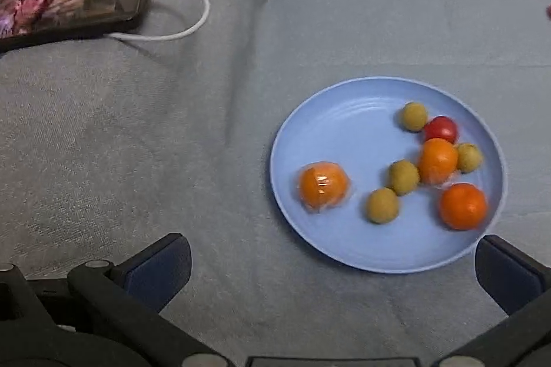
- quick check: the phone located at <91, 3> or the yellow fruit located at <415, 112> closer to cam? Reply in plain English.
- Of the yellow fruit located at <415, 112> and the phone located at <91, 3>, the one nearer the lens is the phone.
- quick check: the yellow-green round fruit located at <382, 207> or the light blue plate located at <347, 125> closer to cam? Reply in plain English.
- Of the light blue plate located at <347, 125> and the yellow-green round fruit located at <382, 207>, the one nearer the lens is the yellow-green round fruit.
- In the real world, how wide is the light blue plate located at <347, 125>? Reply in plain English.
- Measured across, the light blue plate located at <347, 125> comes to 191 mm.
